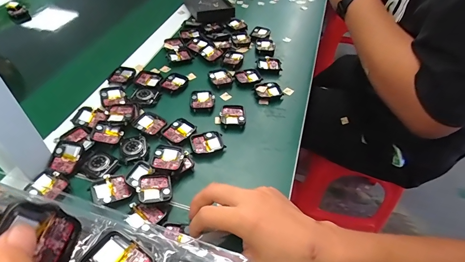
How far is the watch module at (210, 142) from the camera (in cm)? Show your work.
Opposite edges: (191, 146), (222, 139)
Physical size ≈ 4.4 cm
Size in the image = √((222 − 191)² + (146 − 139)²) = 32 px
Focal length ≈ 290 px
Distance from the camera = focal length × physical size ÷ size in the image = 290 × 4.4 ÷ 32 = 39.9 cm
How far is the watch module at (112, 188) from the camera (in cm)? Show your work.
Opposite edges: (92, 201), (134, 189)
Physical size ≈ 5.0 cm
Size in the image = √((134 − 92)² + (201 − 189)²) = 44 px
Distance from the camera = focal length × physical size ÷ size in the image = 290 × 5.0 ÷ 44 = 33.0 cm
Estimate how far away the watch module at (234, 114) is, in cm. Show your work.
Opposite edges: (219, 116), (245, 117)
Physical size ≈ 4.0 cm
Size in the image = √((245 − 219)² + (117 − 116)²) = 26 px
Distance from the camera = focal length × physical size ÷ size in the image = 290 × 4.0 ÷ 26 = 44.6 cm
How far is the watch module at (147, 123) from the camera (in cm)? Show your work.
Opposite edges: (138, 116), (160, 130)
Physical size ≈ 3.8 cm
Size in the image = √((160 − 138)² + (130 − 116)²) = 26 px
Distance from the camera = focal length × physical size ÷ size in the image = 290 × 3.8 ÷ 26 = 42.4 cm
